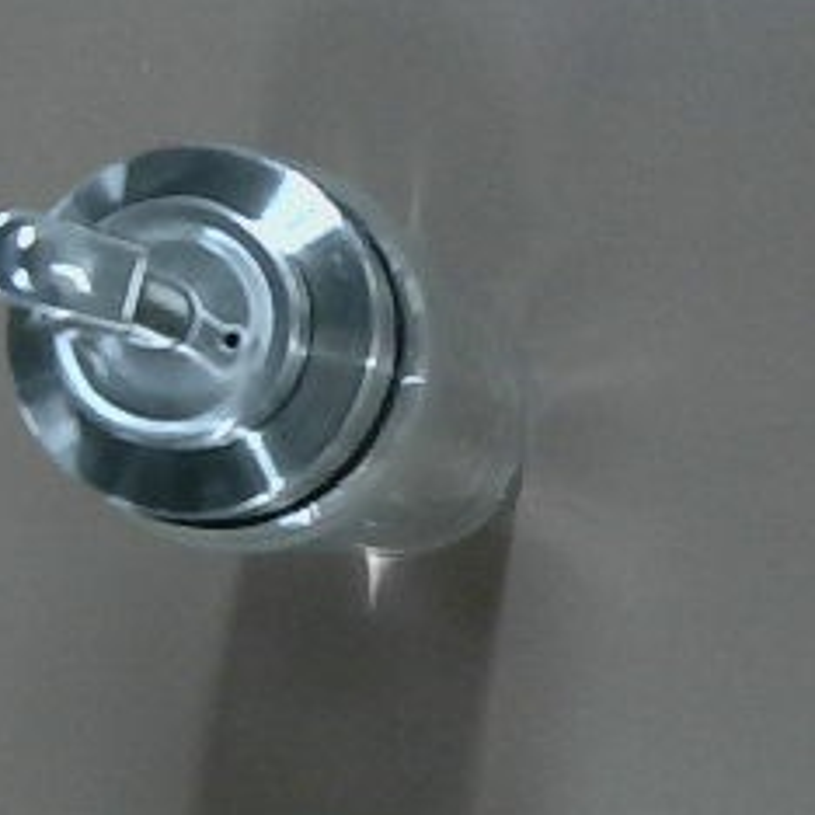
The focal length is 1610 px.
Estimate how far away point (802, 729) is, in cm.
36.9
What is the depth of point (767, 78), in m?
0.382
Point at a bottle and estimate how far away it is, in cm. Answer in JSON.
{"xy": [242, 360], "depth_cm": 20.9}
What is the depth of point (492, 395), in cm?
33.7
